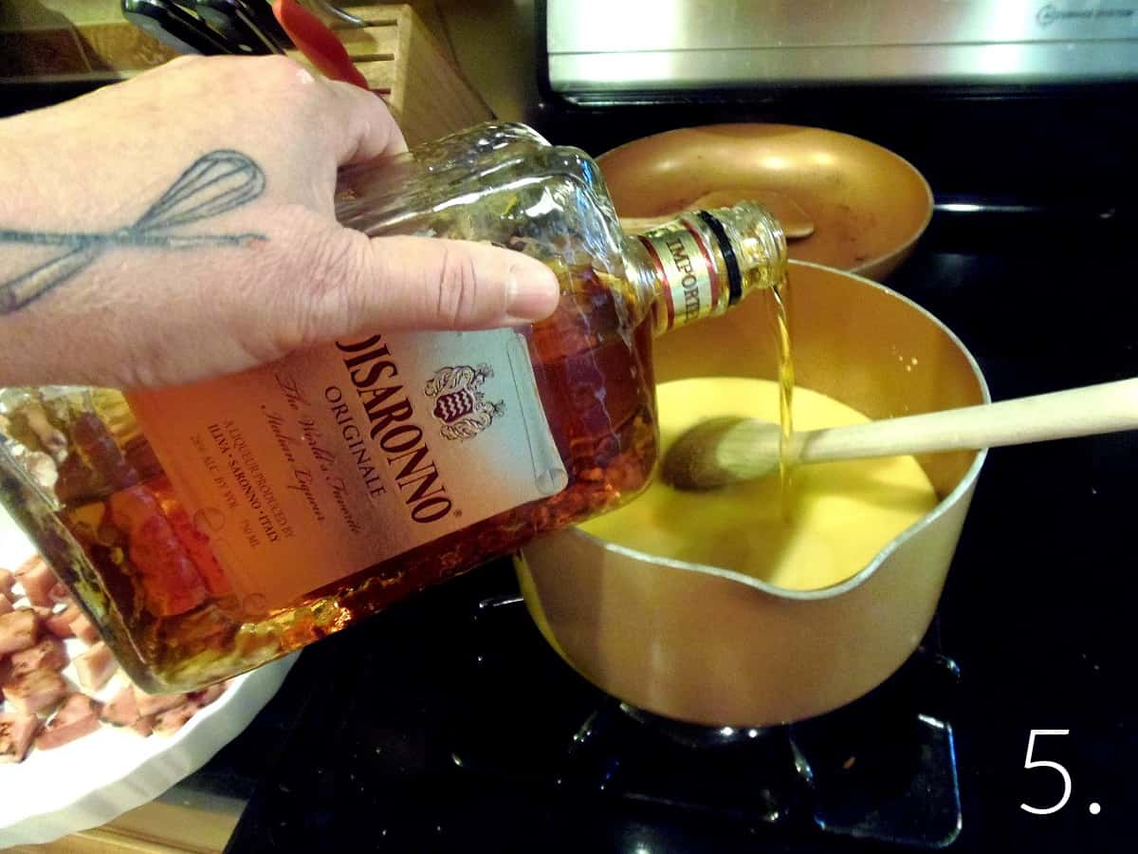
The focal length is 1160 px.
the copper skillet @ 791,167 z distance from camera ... 68.2 centimetres
